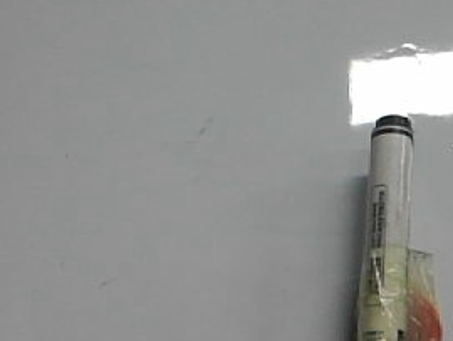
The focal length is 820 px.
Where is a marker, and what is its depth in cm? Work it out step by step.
Position in the image: (383, 278)
Edges: (357, 315), (404, 317)
Size in the image = √((404 − 357)² + (317 − 315)²) = 47 px
True size ≈ 1.5 cm
Depth = focal length × true size / size in the image = 820 × 1.5 / 47 = 26.2 cm
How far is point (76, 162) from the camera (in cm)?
32.0
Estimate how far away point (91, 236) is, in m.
0.309
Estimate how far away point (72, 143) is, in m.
0.322
